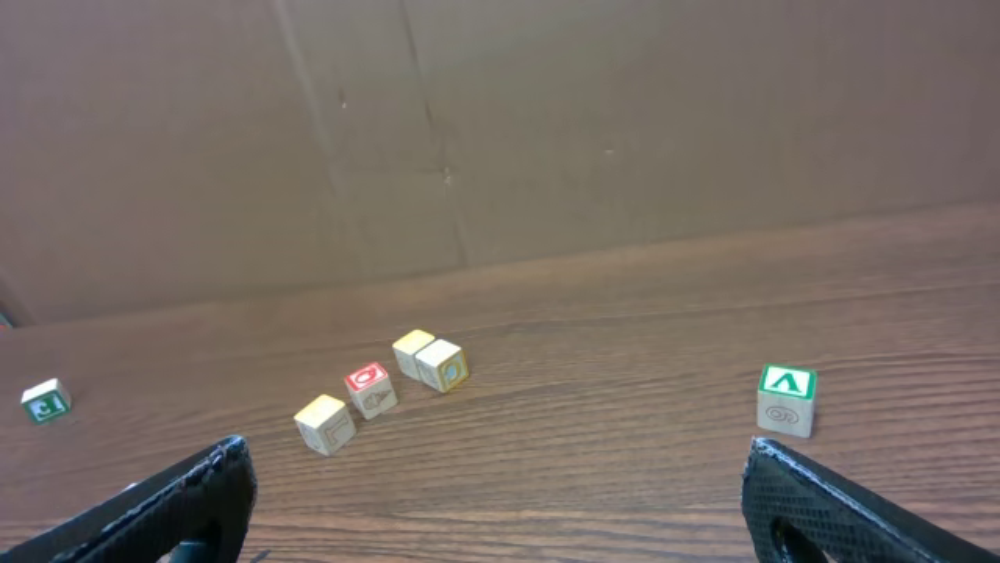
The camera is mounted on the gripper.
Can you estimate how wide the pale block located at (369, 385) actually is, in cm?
Looks like 3.3 centimetres.
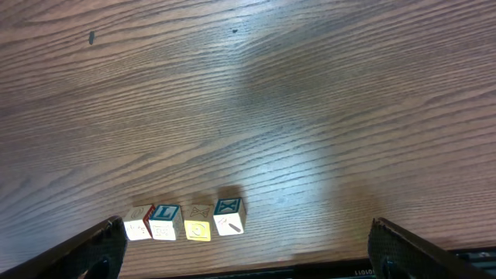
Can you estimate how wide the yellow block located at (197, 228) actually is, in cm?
Looks like 3.0 centimetres.
